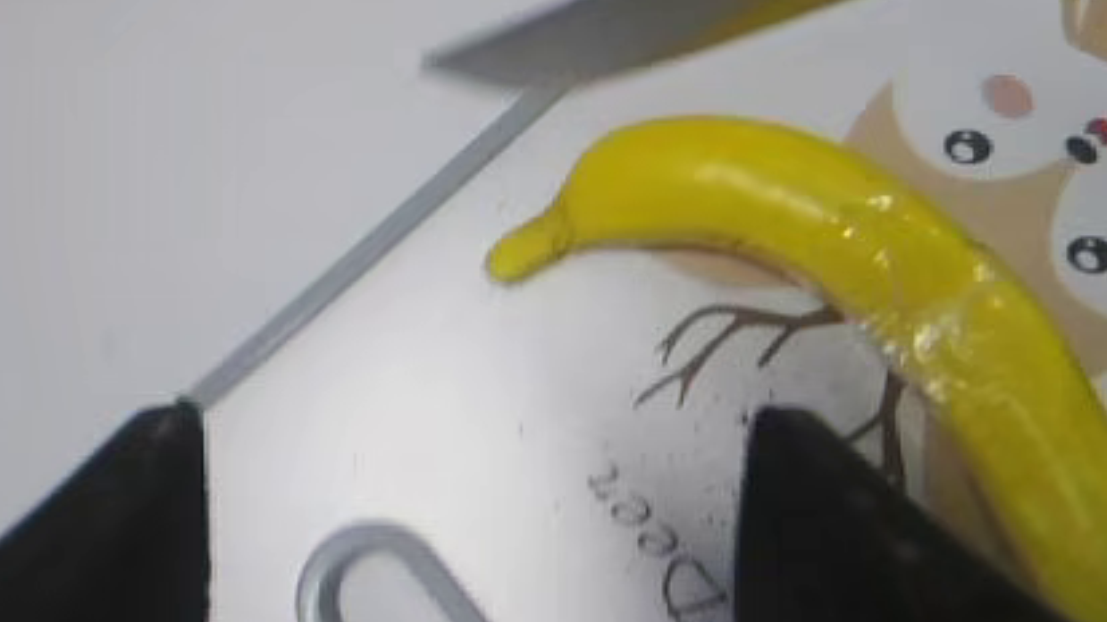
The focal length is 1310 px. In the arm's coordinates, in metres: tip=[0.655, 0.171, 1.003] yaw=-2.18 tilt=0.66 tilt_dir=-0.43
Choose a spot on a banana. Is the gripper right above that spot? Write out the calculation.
Banana: pixel (907, 266)
Where the gripper would land: (575, 538)
Offset right in the image ≈ 0.078 m
Offset up in the image ≈ 0.060 m
Image right, in the arm's axes = (cos(yaw), sin(yaw)) = (cos(-2.18), sin(-2.18)) = (-0.572, -0.820)
Image up, in the arm's axes = (-sin(yaw), cos(yaw)) = (0.820, -0.572)
Move = offset right * image right + offset up * image up = 0.078 * (-0.572, -0.820) + 0.060 * (0.820, -0.572) = (0.005, -0.098) m
Goal = tip + move = (0.655, 0.171) + (0.005, -0.098) = (0.660, 0.073) m
Length of the move = sqrt(0.005^2 + (-0.098)^2) = 0.098 m
Lined up (within 0.02 m)? 0.098 >= 0.02, so no
